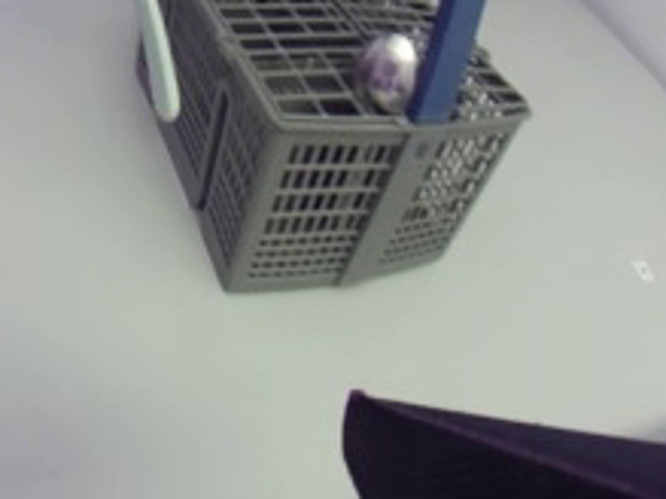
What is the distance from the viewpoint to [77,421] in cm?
28.7

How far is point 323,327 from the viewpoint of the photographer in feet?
1.206

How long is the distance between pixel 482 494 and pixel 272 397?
0.866 feet

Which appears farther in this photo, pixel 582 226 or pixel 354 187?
pixel 582 226

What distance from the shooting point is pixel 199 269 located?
0.367m

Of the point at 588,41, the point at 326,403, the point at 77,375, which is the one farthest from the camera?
the point at 588,41

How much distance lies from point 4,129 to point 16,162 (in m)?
0.033

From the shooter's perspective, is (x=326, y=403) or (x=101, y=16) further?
(x=101, y=16)

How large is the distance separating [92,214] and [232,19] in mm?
135

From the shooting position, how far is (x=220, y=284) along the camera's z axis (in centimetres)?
36.4

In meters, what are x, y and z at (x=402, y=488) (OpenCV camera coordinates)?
(0.011, 0.032, 0.089)

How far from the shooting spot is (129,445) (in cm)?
28.8

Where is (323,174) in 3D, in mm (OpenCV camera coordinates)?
(-4, -33, 311)

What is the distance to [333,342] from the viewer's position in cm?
36.2

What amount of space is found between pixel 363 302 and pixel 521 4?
1.796 feet

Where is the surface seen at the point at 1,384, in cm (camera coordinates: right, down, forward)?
(-14.8, 6.3, 28.4)

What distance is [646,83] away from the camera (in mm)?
746

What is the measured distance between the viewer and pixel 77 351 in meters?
0.310

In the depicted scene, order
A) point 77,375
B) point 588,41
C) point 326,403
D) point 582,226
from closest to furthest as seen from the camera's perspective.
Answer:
1. point 77,375
2. point 326,403
3. point 582,226
4. point 588,41

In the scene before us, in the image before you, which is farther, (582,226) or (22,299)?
(582,226)

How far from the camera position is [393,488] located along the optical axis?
0.092 m

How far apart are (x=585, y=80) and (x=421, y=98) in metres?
0.470

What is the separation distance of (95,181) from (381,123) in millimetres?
186
